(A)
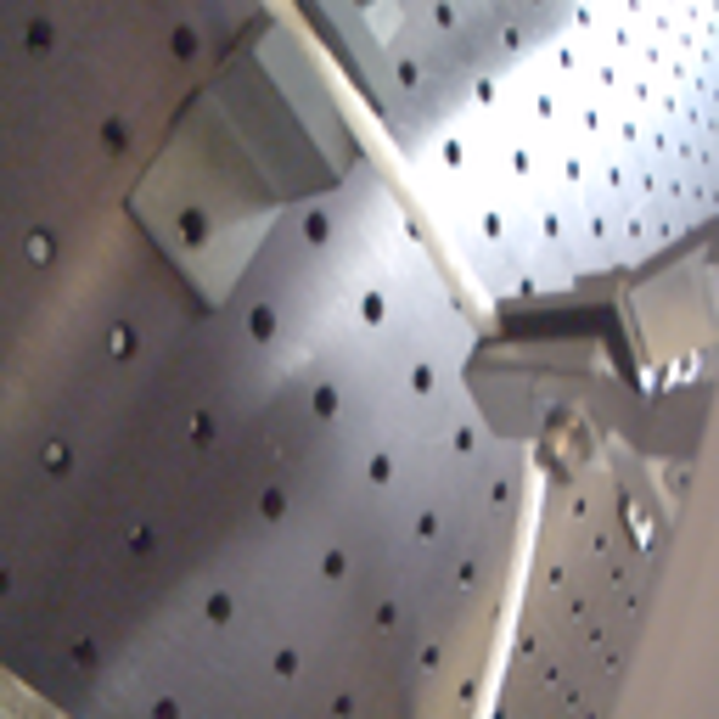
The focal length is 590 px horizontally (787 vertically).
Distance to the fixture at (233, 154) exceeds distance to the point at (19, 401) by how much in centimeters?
Roughly 2.3 centimeters.
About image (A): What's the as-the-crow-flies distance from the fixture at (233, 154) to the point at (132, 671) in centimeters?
Roughly 9.7 centimeters.
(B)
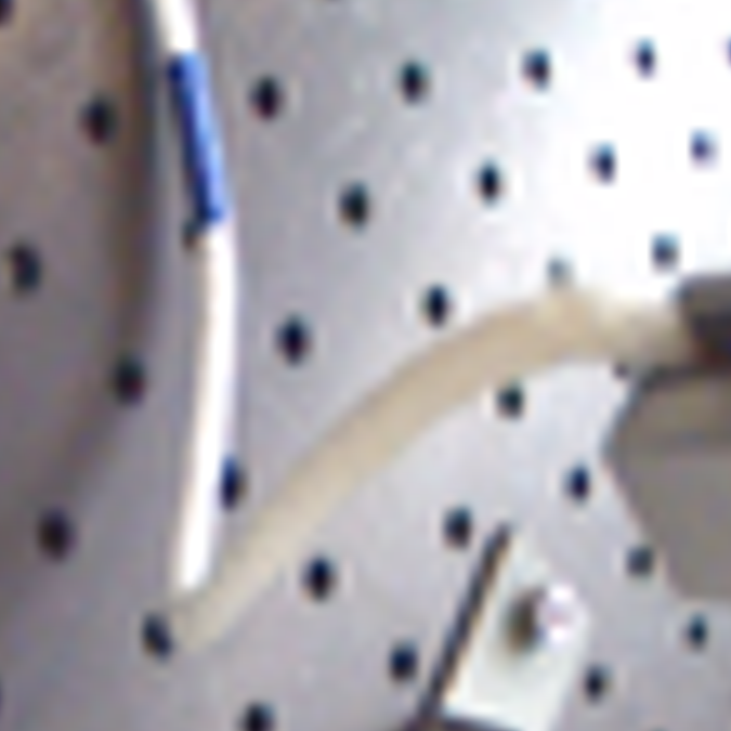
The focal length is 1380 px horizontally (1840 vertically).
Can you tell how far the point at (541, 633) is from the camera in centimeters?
Roughly 28.6 centimeters.
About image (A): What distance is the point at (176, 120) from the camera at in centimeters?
Roughly 12.8 centimeters.
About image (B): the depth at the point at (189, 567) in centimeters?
Roughly 24.0 centimeters.
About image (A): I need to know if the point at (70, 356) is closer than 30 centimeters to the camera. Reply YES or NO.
YES.
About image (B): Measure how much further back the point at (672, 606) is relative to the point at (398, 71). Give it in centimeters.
Roughly 4.5 centimeters.
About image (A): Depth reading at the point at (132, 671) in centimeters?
Roughly 12.9 centimeters.
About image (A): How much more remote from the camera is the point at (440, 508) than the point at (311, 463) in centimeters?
Roughly 3.1 centimeters.
